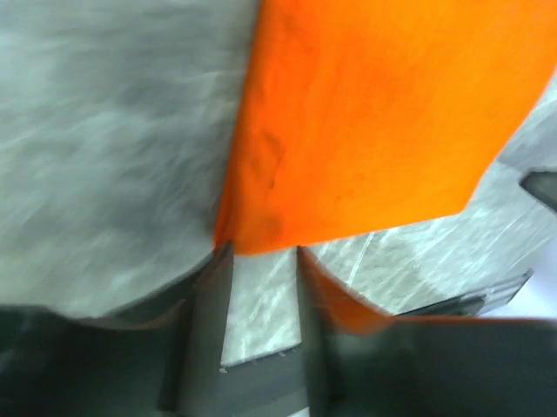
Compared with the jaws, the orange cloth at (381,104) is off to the right.
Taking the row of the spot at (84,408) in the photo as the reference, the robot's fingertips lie above it.
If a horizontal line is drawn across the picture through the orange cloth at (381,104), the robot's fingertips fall below it.
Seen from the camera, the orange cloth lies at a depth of 164 mm.
